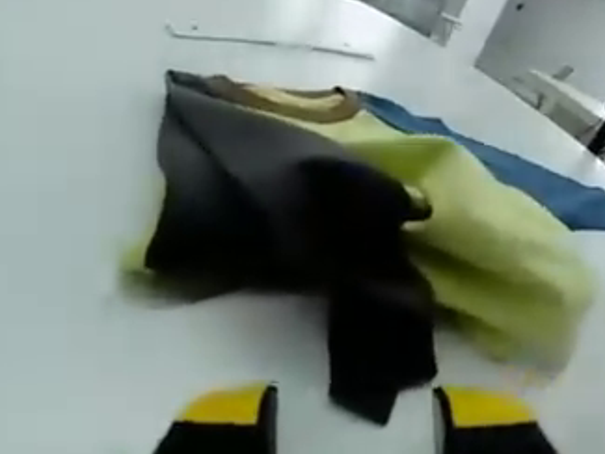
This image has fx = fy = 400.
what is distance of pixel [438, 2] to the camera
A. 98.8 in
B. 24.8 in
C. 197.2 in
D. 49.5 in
A.
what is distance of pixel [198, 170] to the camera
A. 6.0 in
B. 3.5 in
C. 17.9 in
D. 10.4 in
A.
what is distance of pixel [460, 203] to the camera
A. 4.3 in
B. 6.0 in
B.
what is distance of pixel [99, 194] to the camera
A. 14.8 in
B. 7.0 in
B.
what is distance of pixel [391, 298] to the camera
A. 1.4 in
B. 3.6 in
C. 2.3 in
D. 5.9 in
D.
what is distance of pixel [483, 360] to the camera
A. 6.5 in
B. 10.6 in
A.
